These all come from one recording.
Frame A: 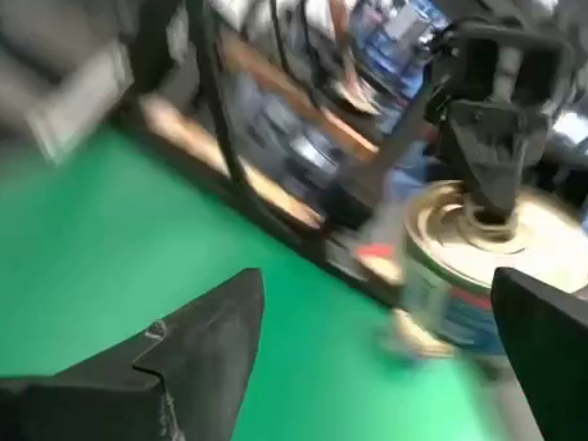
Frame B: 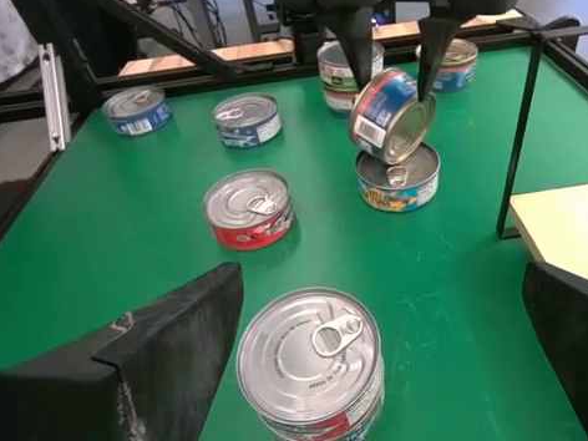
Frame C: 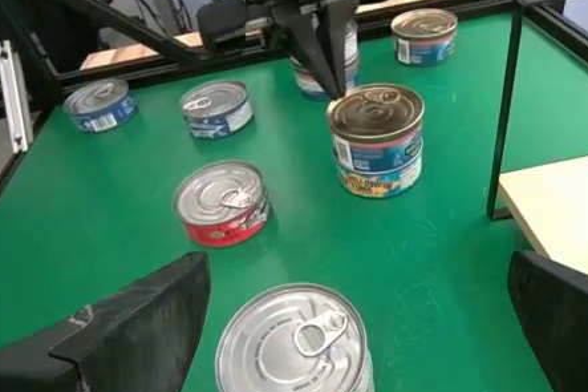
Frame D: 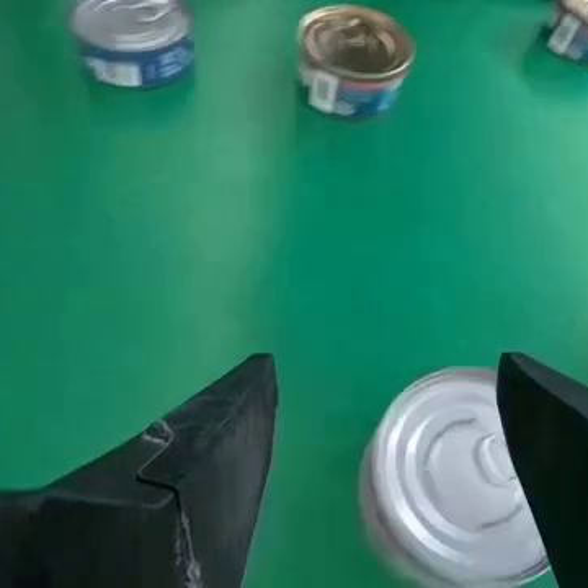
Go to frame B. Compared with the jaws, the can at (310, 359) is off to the left.
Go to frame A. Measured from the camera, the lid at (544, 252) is 8.0 in away.
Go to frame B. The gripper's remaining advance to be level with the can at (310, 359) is 3.8 in.
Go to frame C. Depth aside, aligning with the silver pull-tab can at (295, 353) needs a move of 1.0 in to the left and 4.2 in down.
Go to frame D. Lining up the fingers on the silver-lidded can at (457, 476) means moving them 1.3 in to the right and 3.5 in down.
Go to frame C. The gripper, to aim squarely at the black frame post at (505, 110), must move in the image up.
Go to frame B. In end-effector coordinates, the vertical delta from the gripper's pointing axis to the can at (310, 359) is 4.2 in down.
